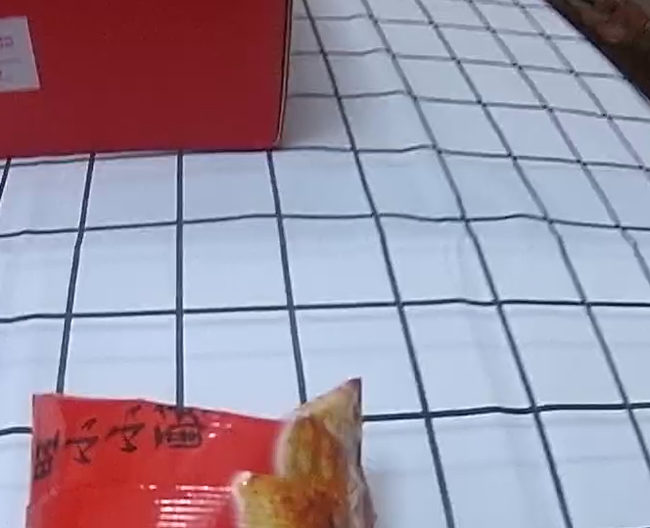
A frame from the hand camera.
how far away is pixel [8, 153] from pixel [147, 127]
In millimetres, please. No need to be exact. Answer in JSON.
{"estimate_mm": 64}
how far away is pixel [359, 516] from pixel [646, 119]
In millimetres, please. No need to be exact. Answer in JSON.
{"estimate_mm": 331}
how far away is pixel [376, 420] from pixel [609, 242]
In millimetres, please. No need to be exact. Answer in JSON.
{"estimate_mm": 146}
How far does the camera sit from pixel [147, 127]? In millimetres, please. No need to be exact. Answer in JSON.
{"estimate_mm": 301}
Find out if pixel [609, 242] is farther than 100 mm from the camera
Answer in JSON.
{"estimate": true}
